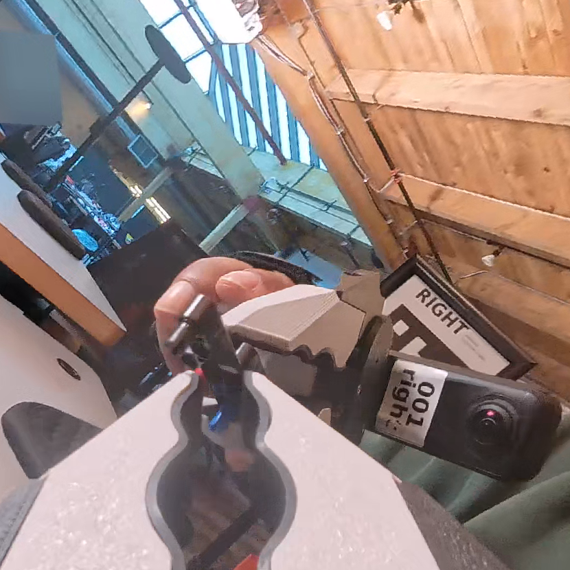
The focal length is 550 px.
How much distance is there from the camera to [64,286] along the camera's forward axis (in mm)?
649

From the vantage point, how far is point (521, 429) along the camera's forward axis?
0.247 metres

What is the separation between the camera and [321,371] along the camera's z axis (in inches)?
10.07

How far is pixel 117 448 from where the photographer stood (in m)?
0.096

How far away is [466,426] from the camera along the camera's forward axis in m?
0.263
